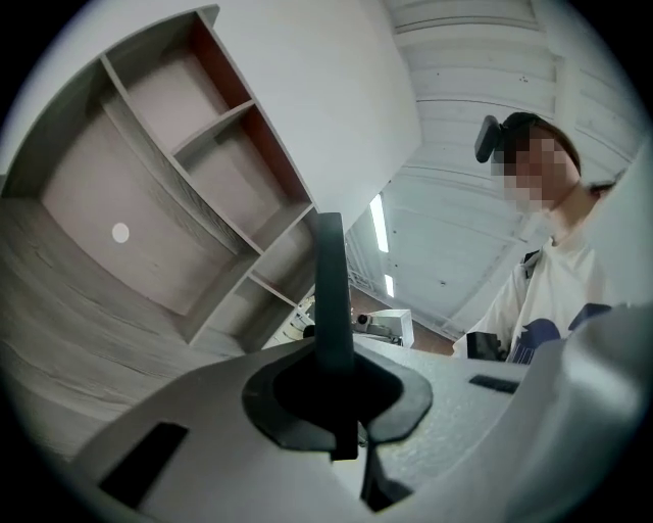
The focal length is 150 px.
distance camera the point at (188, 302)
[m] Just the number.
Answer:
0.383
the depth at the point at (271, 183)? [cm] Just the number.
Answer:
46.8
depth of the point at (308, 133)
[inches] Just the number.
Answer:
18.9
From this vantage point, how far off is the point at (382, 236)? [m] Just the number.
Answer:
2.569
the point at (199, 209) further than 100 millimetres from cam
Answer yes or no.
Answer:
Yes.
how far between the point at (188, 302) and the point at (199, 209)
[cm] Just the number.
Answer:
29.4
